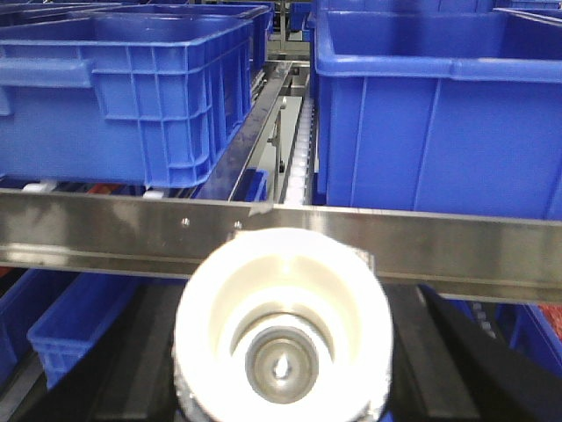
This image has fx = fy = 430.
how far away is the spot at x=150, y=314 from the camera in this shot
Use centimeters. 9.9 centimeters
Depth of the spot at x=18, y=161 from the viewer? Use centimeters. 51.8 centimeters
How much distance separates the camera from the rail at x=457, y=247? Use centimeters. 43.2 centimeters
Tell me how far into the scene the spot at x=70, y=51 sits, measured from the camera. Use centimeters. 44.3 centimeters
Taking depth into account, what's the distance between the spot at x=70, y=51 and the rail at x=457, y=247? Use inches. 17.1 inches
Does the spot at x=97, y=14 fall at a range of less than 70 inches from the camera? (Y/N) Y
